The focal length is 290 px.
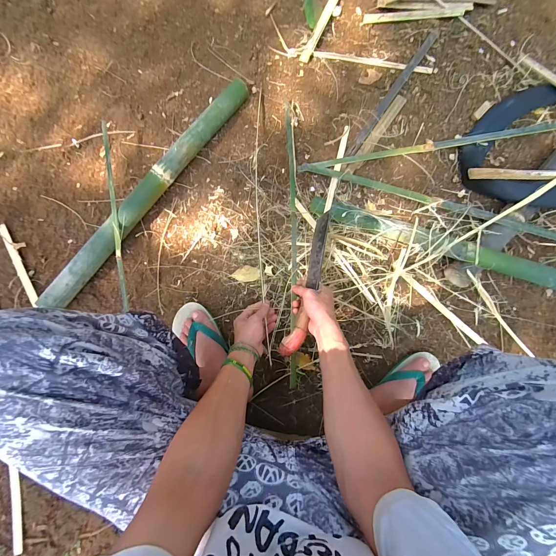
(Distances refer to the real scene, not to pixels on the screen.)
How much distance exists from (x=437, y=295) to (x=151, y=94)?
0.970m

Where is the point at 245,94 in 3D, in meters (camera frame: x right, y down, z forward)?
(-0.088, -0.502, 0.786)

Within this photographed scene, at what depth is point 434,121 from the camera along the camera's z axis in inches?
31.28

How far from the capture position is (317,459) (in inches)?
17.04

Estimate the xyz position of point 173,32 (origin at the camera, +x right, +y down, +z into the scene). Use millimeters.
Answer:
(-315, -739, 864)

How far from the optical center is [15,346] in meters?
0.278

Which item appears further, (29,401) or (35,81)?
(35,81)

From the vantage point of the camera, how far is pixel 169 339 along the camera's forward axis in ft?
1.594

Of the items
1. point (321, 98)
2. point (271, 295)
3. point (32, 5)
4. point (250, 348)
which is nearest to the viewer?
point (250, 348)

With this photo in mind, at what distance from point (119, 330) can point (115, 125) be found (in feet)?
2.210

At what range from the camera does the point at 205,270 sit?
2.422 feet

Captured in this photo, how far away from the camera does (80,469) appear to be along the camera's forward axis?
0.304 meters

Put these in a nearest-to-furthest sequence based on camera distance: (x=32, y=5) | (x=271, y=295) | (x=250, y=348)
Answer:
(x=250, y=348) < (x=271, y=295) < (x=32, y=5)

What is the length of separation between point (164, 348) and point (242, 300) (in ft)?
0.893

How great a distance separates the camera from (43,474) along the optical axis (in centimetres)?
29.6

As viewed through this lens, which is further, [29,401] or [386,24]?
[386,24]

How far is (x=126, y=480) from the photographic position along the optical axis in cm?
32.7

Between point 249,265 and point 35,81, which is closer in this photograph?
point 249,265

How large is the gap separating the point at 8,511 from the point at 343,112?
49.41 inches

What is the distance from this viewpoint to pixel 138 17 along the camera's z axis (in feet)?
2.862

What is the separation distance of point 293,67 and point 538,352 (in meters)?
0.993

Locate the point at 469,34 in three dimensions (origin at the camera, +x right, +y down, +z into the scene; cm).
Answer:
(52.8, -66.9, 79.1)

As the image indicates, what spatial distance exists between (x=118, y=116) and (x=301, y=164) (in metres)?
0.540
